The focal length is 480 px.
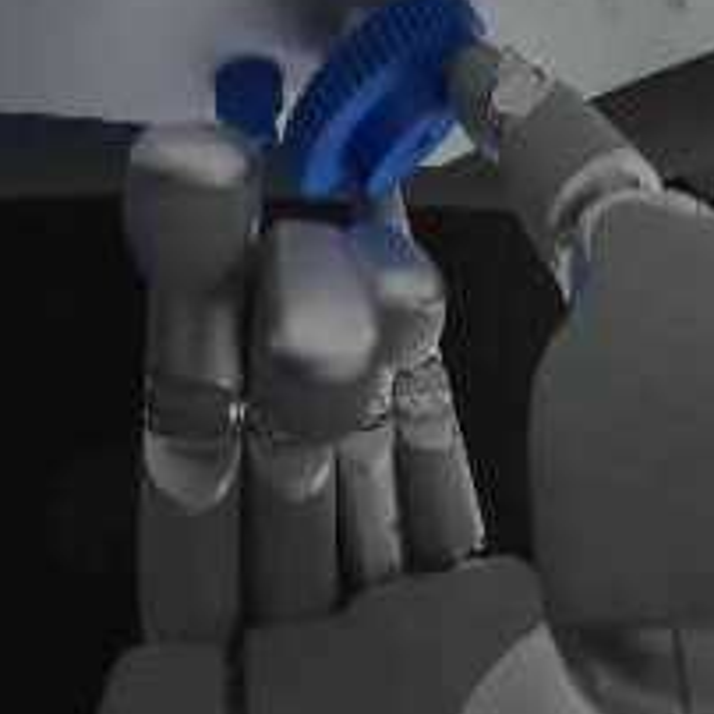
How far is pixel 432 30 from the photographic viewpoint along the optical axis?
0.096m

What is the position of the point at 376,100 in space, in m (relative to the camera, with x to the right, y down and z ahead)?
(0.003, -0.048, 0.107)

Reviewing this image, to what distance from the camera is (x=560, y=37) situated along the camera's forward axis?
0.144 m

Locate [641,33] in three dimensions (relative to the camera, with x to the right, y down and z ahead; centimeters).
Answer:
(10.5, -10.0, 14.1)

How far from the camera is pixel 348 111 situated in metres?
0.105

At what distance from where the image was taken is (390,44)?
0.096 meters

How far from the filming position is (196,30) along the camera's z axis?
11.2cm

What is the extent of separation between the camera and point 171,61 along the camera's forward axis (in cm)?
12.3

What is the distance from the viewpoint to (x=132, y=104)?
138mm

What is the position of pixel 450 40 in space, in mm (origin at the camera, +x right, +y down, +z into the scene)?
(20, -59, 98)

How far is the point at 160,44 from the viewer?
115mm

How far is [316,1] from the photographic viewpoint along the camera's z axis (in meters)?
0.112
